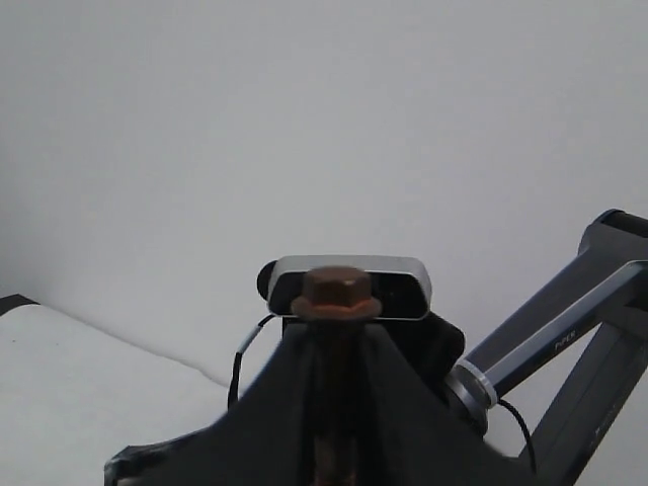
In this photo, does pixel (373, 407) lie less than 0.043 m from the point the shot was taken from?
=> No
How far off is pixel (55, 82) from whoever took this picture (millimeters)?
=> 688 mm
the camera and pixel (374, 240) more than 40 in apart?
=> No
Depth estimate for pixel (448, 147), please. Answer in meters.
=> 0.585 m
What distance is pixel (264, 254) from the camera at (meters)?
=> 0.672 m
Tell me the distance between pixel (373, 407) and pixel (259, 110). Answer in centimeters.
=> 57.6 cm
